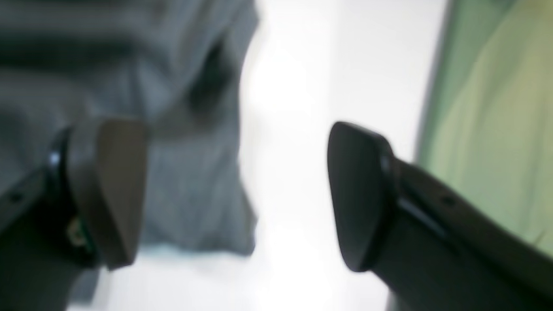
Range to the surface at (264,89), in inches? 9.5in
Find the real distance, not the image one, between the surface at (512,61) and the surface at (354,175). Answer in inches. 14.0in
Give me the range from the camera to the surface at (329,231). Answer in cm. 25.6cm
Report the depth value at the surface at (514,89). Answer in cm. 36.7cm
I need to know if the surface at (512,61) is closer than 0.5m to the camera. yes
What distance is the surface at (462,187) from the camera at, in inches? 12.6in
